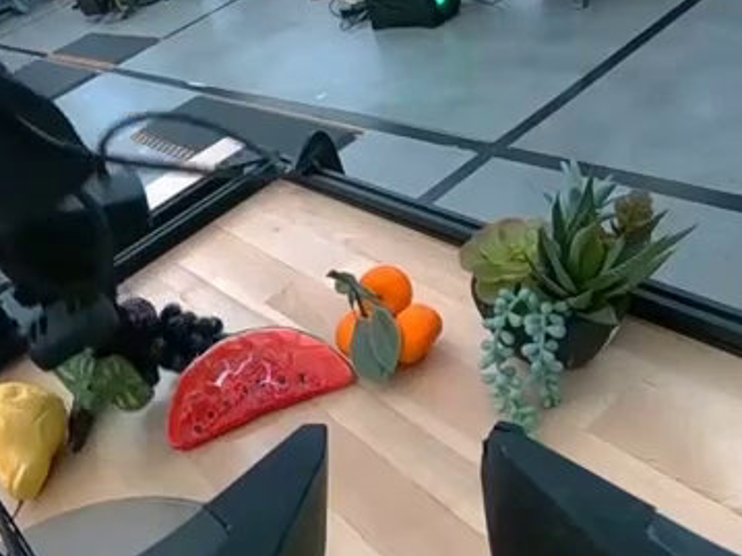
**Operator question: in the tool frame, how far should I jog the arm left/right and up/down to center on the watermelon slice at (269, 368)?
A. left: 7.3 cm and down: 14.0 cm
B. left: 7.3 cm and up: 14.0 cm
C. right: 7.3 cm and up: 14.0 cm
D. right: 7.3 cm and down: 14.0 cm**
A

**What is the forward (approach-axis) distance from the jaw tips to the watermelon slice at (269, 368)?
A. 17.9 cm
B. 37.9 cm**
B

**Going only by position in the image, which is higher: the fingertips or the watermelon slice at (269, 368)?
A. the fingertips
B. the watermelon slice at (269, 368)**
B

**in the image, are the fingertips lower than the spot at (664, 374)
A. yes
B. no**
A

